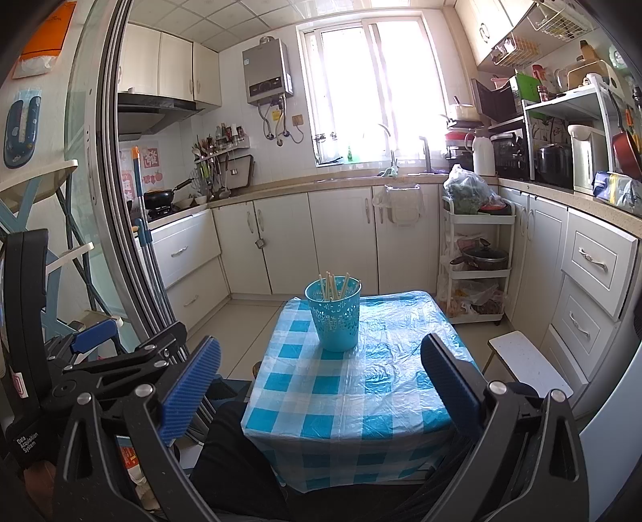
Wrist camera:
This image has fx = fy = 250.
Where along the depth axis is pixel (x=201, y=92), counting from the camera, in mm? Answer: ~1437 millimetres
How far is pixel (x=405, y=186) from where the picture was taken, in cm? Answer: ~117.1 centimetres
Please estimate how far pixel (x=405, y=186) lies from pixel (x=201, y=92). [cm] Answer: ~173.9 centimetres
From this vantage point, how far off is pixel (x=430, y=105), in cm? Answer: ~144.0 centimetres
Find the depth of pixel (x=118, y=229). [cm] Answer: ~40.4 centimetres
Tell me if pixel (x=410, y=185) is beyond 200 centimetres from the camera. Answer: nope
